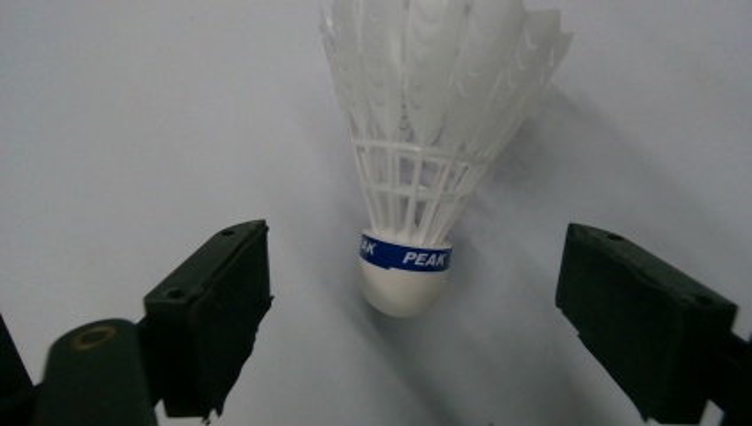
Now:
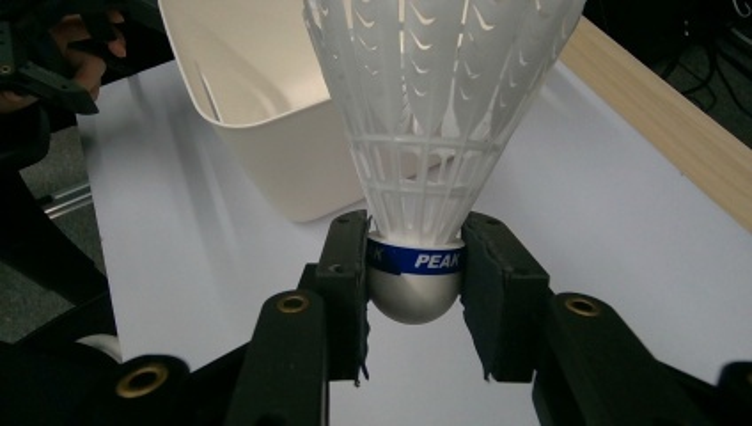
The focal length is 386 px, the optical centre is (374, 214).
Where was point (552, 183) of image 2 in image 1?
out of view
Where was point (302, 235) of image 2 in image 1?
out of view
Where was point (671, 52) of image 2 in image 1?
out of view
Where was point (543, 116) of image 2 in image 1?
out of view
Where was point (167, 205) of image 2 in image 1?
out of view
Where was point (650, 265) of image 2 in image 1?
out of view
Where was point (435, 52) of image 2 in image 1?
moved
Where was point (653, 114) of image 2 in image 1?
out of view
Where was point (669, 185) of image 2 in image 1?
out of view
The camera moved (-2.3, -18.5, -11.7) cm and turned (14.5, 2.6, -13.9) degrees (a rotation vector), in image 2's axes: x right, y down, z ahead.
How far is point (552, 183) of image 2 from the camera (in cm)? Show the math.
Same point in image 1: out of view, so can't triangulate
Estimated depth ≈ 35.3 cm
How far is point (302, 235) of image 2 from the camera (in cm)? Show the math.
Same point in image 1: out of view, so can't triangulate
Estimated depth ≈ 34.5 cm
